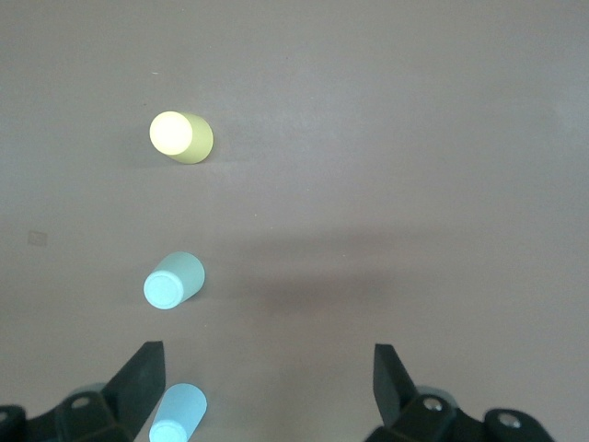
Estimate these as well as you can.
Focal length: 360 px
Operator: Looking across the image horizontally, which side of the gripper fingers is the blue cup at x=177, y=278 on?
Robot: Left
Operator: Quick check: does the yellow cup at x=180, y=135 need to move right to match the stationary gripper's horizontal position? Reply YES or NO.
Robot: YES
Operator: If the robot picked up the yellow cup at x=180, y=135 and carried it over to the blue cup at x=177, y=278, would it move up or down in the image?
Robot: Down
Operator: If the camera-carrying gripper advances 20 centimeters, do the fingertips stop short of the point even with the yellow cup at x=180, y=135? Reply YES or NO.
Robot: YES
